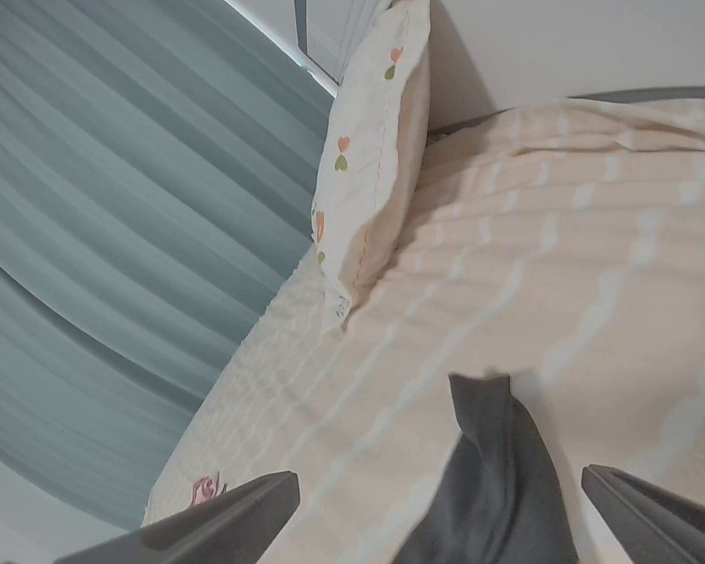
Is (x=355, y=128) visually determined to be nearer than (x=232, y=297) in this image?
Yes

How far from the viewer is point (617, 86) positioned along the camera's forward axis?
182mm

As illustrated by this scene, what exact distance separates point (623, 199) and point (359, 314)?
11.74 inches

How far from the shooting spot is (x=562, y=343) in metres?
0.146

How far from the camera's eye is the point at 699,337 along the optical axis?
0.268 feet

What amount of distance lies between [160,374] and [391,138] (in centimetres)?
167.6

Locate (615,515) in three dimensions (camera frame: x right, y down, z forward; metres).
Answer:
(0.066, 0.061, 0.048)

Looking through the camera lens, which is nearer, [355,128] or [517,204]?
[517,204]

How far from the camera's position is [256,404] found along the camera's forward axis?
53.4cm

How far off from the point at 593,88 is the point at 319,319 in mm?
461

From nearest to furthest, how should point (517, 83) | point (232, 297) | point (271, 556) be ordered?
point (271, 556)
point (517, 83)
point (232, 297)

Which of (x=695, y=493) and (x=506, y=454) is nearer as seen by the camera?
(x=695, y=493)

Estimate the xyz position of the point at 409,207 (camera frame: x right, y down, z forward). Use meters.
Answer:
(0.082, -0.113, 0.457)

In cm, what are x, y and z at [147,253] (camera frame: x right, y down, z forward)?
(-91.6, -14.0, 131.3)

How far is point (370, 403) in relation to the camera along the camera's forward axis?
25.9 cm

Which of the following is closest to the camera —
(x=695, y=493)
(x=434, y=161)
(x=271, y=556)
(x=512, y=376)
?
(x=695, y=493)

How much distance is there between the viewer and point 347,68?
39.4 centimetres

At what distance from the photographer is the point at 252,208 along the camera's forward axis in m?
1.341

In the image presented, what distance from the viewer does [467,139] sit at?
0.436 meters

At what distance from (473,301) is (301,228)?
1244mm

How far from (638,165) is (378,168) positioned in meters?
0.267

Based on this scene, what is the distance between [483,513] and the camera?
0.106m

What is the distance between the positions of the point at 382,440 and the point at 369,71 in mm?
411
